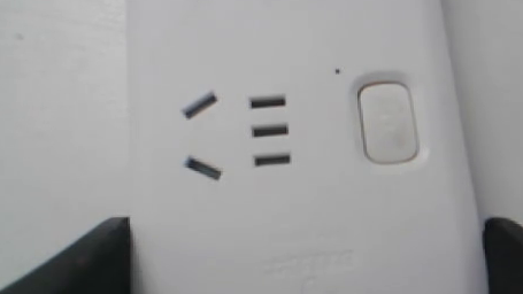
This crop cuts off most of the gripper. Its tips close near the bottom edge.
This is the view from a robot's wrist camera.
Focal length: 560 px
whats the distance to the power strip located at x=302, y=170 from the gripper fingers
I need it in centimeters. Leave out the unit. 2.7
